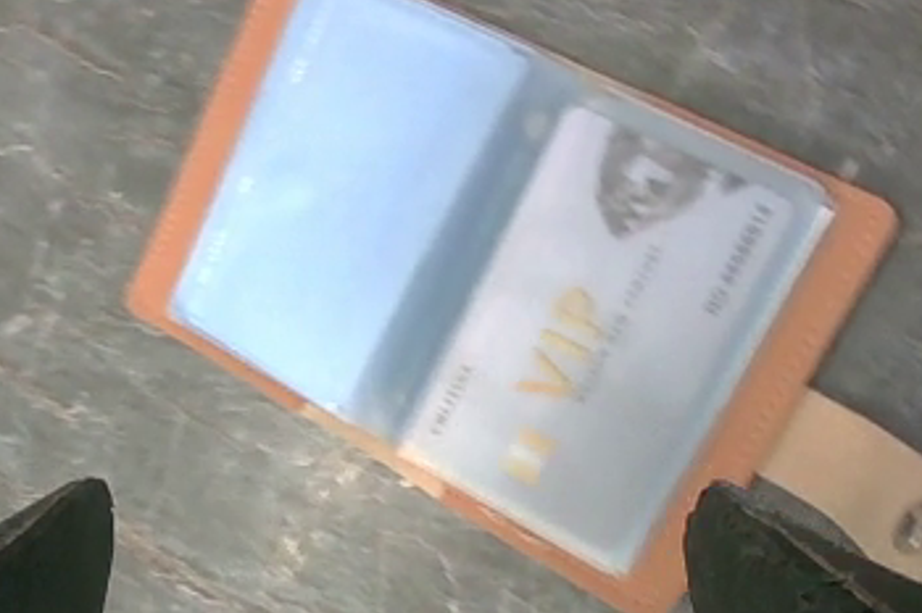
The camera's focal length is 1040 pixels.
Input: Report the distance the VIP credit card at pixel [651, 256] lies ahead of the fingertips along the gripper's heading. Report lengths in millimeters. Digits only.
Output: 81
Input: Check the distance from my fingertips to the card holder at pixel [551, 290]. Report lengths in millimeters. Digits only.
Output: 96
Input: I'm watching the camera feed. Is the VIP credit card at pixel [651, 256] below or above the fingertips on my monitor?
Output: above
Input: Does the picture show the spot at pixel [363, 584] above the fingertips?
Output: no
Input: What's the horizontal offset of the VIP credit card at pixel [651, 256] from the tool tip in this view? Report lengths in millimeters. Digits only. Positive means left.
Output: -56
